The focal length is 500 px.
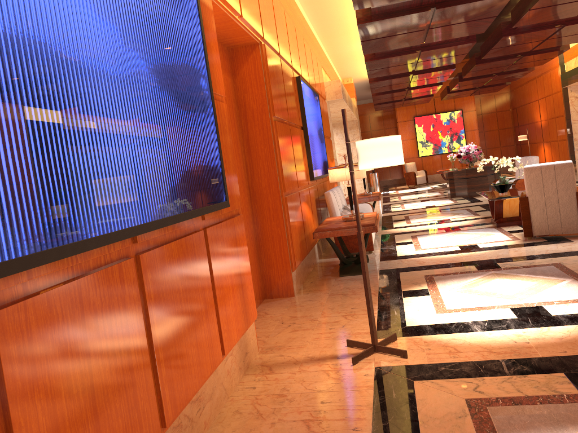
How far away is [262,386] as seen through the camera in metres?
3.10

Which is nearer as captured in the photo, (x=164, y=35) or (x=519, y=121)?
(x=164, y=35)

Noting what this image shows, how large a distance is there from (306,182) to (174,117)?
4.23 m

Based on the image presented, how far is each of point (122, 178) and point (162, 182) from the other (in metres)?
0.35

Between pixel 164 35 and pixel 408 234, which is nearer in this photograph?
pixel 164 35

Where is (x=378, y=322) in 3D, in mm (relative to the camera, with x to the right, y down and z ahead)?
(719, 1011, 4020)

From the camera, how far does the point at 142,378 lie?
6.53ft

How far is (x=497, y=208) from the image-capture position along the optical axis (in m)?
7.70

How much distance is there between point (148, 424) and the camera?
1.99 metres

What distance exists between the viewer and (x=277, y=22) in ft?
19.7

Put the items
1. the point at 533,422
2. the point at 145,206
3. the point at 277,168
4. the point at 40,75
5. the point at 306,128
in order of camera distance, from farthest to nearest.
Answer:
the point at 306,128, the point at 277,168, the point at 533,422, the point at 145,206, the point at 40,75

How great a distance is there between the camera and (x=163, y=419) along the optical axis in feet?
6.99

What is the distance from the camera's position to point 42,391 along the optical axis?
4.75 ft

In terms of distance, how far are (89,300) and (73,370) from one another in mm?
235

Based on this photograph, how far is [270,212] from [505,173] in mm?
17441

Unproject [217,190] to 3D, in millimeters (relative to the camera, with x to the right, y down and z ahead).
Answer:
(-427, -34, 2989)

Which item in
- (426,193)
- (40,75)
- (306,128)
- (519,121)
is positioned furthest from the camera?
(519,121)

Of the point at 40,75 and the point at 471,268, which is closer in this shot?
the point at 40,75

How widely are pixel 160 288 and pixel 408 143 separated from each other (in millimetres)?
20166

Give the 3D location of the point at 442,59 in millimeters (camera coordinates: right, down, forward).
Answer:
(3396, -3029, 11044)

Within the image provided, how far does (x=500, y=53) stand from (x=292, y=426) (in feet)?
35.7

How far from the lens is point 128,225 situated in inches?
76.3

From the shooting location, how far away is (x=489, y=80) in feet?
51.9
